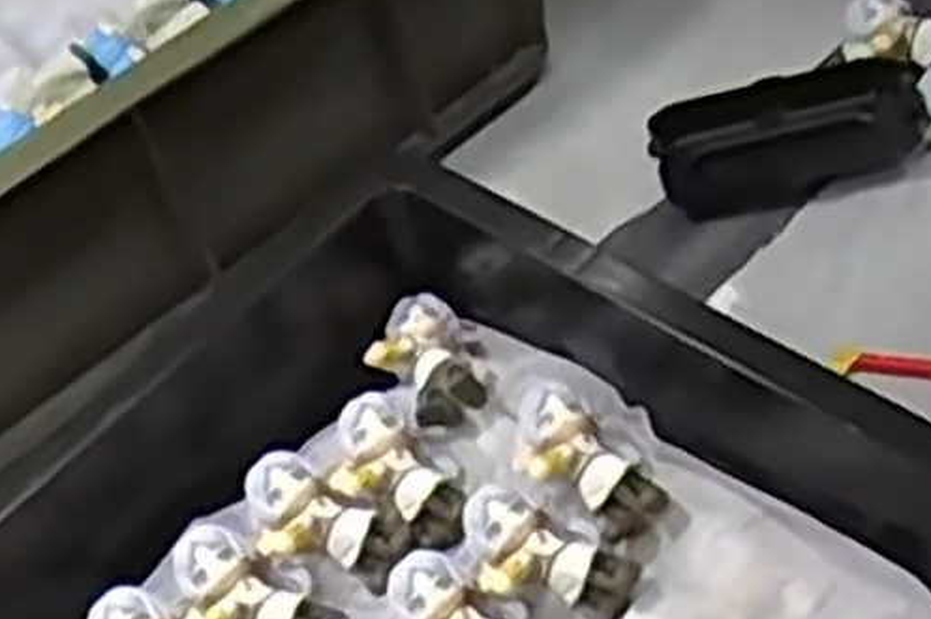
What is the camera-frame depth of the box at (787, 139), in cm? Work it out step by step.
Edges: (658, 176), (923, 102)
Actual span across the line of sight ≈ 11.6 cm
Span in pixels = sqrt((923 - 658)^2 + (176 - 102)^2) = 275 px
Focal length ≈ 1440 px
Depth = focal length * actual span / span in pixels = 1440 * 11.6 / 275 = 60.7 cm
